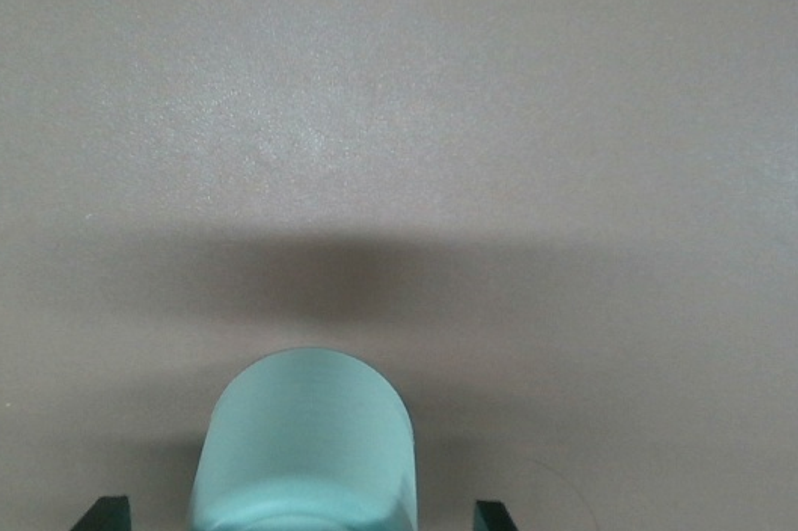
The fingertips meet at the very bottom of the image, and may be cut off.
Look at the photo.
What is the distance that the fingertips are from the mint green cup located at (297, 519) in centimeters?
4.0

